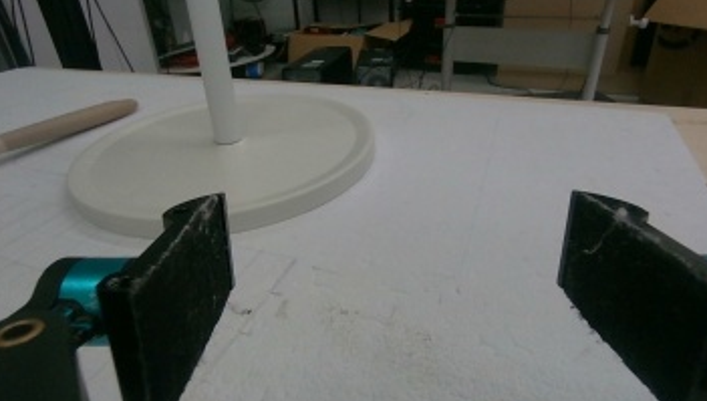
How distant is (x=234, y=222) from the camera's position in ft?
0.752

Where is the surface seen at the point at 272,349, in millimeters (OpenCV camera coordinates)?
(-30, 56, 164)

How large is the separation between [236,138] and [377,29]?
8.637 ft

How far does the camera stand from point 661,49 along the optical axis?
195.6cm

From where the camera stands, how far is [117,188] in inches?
10.14

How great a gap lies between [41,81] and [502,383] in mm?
636

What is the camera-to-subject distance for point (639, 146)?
29.7 centimetres

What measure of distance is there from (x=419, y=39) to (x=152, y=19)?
68.65 inches

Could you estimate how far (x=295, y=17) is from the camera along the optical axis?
10.916 feet

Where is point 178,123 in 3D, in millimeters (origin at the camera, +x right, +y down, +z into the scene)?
(-143, -62, 354)

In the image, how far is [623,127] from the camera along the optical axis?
32.5cm

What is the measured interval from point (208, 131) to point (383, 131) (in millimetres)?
134

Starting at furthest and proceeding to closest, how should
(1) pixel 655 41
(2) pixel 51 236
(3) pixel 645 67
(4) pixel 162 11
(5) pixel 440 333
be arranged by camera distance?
(4) pixel 162 11, (3) pixel 645 67, (1) pixel 655 41, (2) pixel 51 236, (5) pixel 440 333

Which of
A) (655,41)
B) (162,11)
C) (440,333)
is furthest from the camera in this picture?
(162,11)

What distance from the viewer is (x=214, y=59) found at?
280 mm

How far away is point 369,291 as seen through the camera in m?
0.189

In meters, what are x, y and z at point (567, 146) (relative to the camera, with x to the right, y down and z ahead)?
(0.147, -0.038, 0.303)

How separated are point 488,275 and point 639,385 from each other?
0.221ft

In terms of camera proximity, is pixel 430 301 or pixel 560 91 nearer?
pixel 430 301

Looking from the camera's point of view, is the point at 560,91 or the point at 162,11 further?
the point at 162,11

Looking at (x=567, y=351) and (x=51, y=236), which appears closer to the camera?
(x=567, y=351)

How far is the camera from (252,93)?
409 mm

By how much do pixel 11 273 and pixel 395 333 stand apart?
189mm
